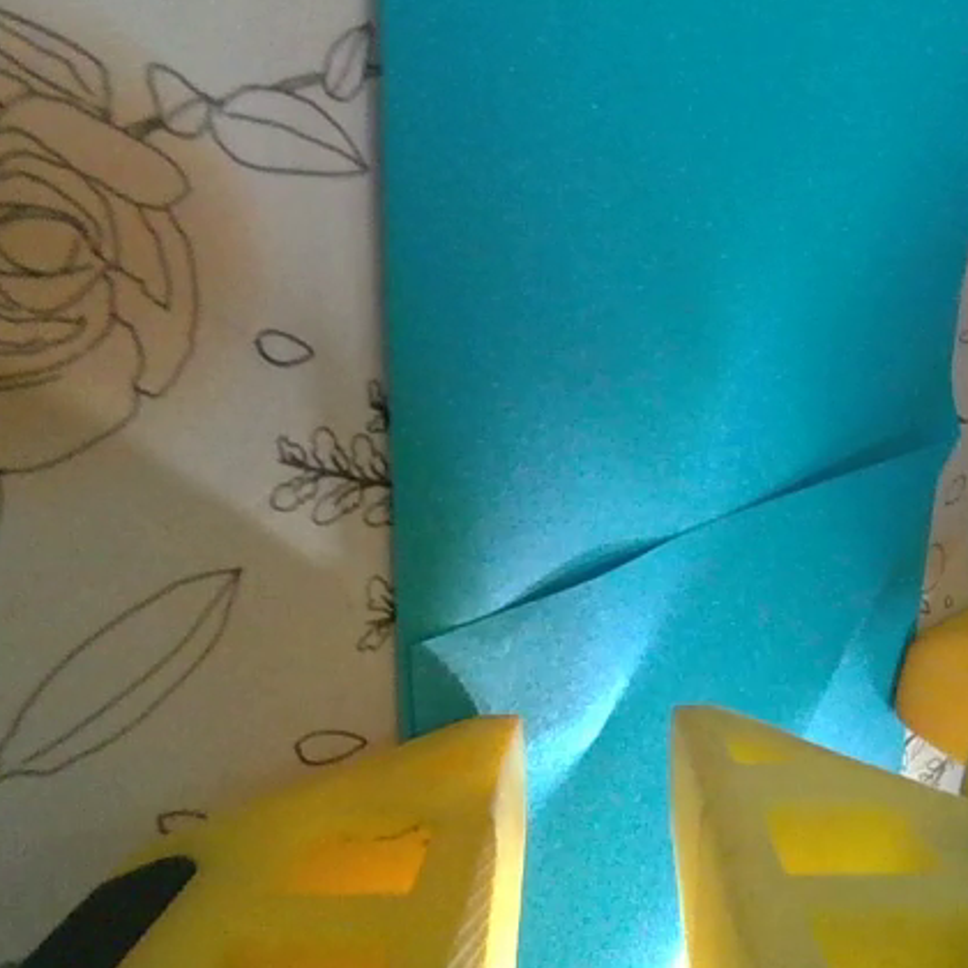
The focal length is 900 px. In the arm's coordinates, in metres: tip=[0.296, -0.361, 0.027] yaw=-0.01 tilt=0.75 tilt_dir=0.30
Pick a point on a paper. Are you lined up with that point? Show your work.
Paper: pixel (116, 595)
Where the gripper would land if it went straight down: (557, 727)
Offset right in the picture ≈ -0.041 m
Offset up in the picture ≈ 0.028 m
Picture right, in the arm's axes = (cos(yaw), sin(yaw)) = (cos(-0.01), sin(-0.01)) = (1.000, -0.010)
Picture up, in the arm's axes = (-sin(yaw), cos(yaw)) = (0.010, 1.000)
Move = offset right · picture right + offset up · picture up = -0.041 · (1.000, -0.010) + 0.028 · (0.010, 1.000) = (-0.041, 0.028) m
New position = tip + move = (0.296, -0.361) + (-0.041, 0.028) = (0.255, -0.333) m
Length of the move = √((-0.041)² + 0.028²) = 0.050 m
Lined up (within 0.02 m)? 0.050 ≥ 0.02, so no
